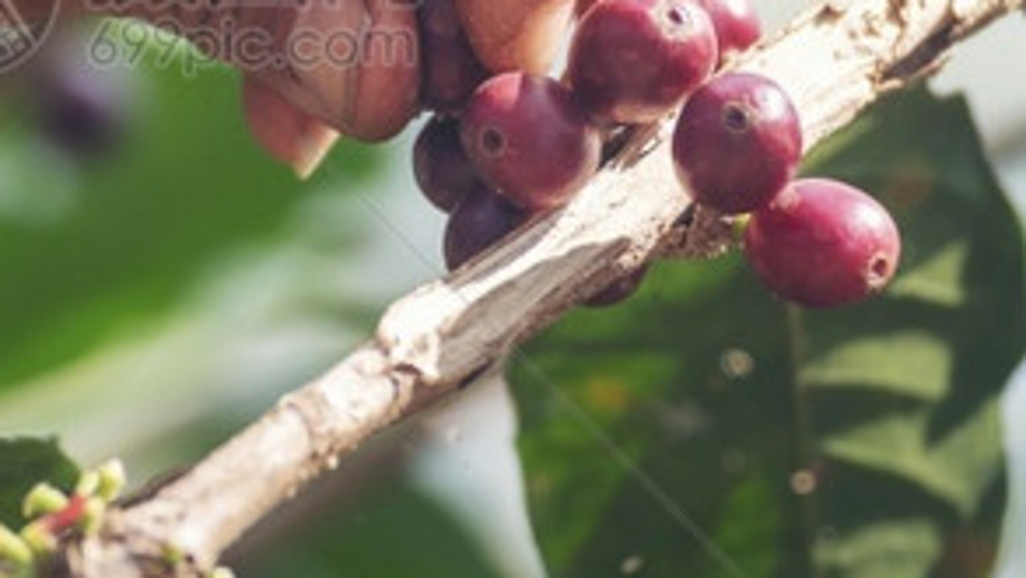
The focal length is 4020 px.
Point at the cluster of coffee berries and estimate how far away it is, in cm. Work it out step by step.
Position in the image: (639, 92)
Endpoints: (425, 61), (894, 222)
Span in the image = √((894 − 425)² + (222 − 61)²) = 496 px
Real span ≈ 4.6 cm
Distance from the camera = focal length × real span / span in the image = 4020 × 4.6 / 496 = 37.3 cm
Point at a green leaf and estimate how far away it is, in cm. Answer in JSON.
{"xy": [796, 478], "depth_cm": 42.4}
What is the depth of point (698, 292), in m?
0.424
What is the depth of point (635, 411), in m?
0.423
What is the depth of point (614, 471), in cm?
42.3
